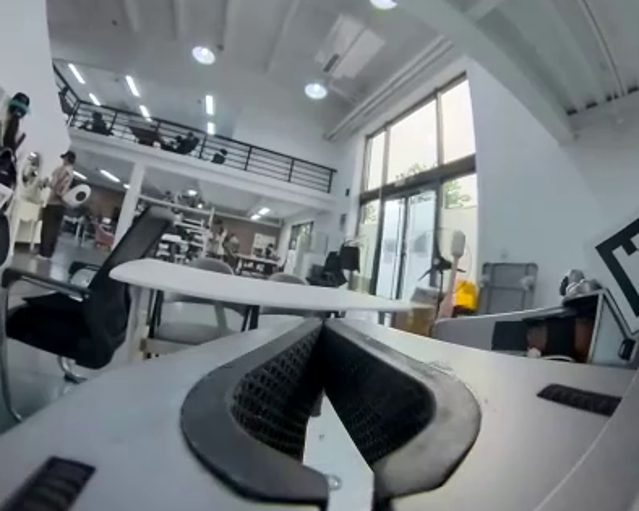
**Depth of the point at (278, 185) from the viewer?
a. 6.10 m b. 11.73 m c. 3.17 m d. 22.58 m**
a

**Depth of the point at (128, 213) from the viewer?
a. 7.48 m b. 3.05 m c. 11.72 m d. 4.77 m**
d

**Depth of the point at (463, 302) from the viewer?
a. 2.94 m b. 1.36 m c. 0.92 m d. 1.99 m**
a

